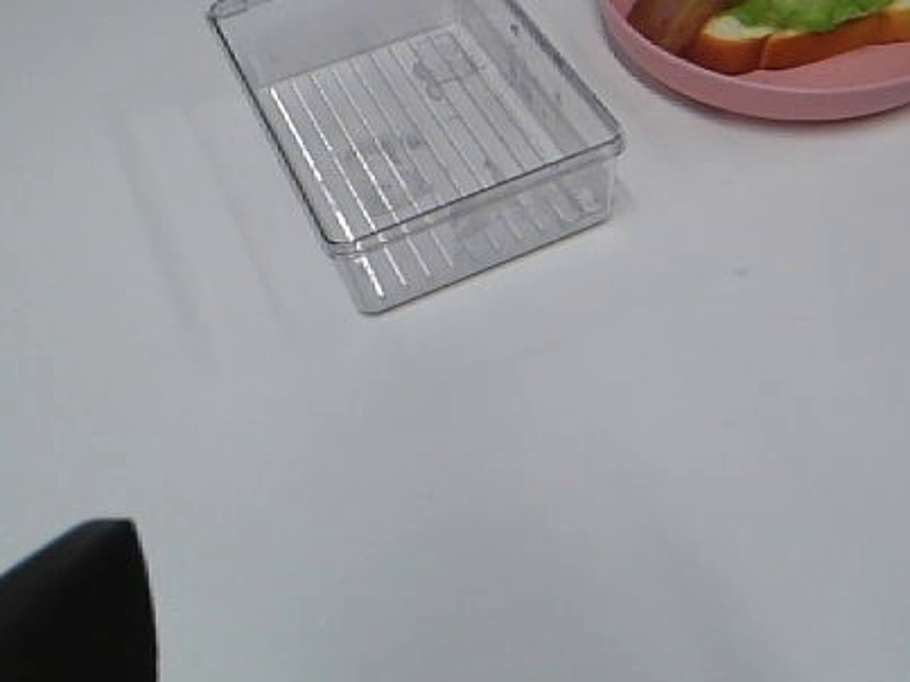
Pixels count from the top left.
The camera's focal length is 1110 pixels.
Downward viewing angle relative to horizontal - 51 deg
